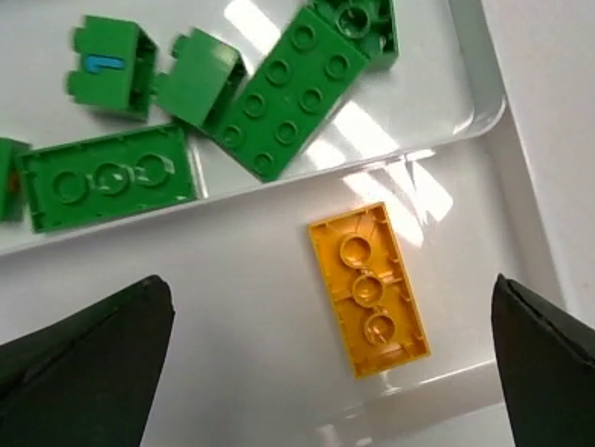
- A sideways reach starts at the yellow lego located at (357, 250) and ends at the green brick located at (86, 182). Which image direction is that, right or left?
- left
- Which way, leftward or rightward in the camera's view, must the yellow lego located at (357, 250) be slid to knock into the green brick located at (86, 182)?
- leftward
